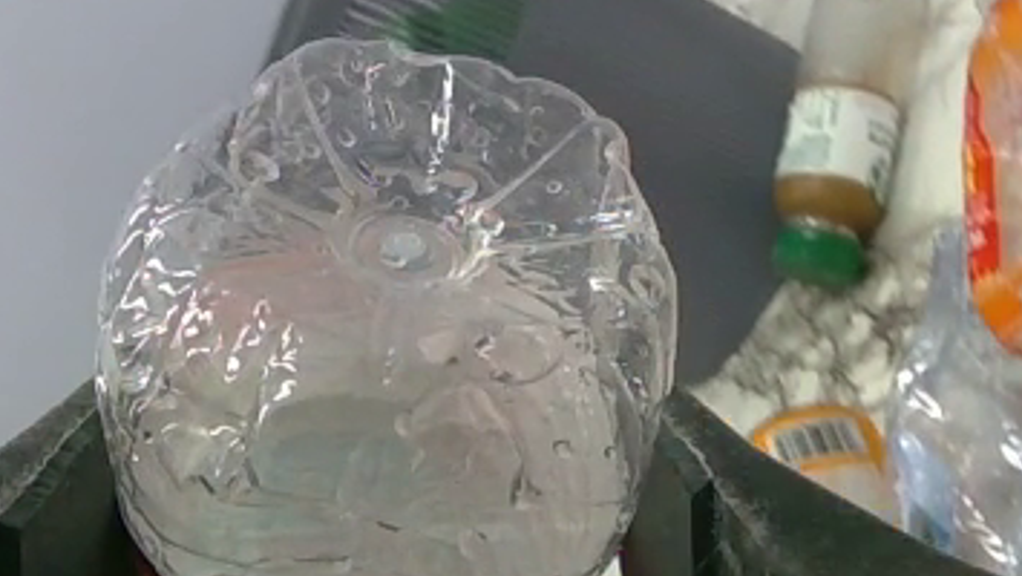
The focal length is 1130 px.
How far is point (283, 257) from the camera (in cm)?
11.6
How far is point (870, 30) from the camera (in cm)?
56.4
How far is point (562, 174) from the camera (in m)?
0.127
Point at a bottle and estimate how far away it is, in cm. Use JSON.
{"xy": [390, 298], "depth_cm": 11.3}
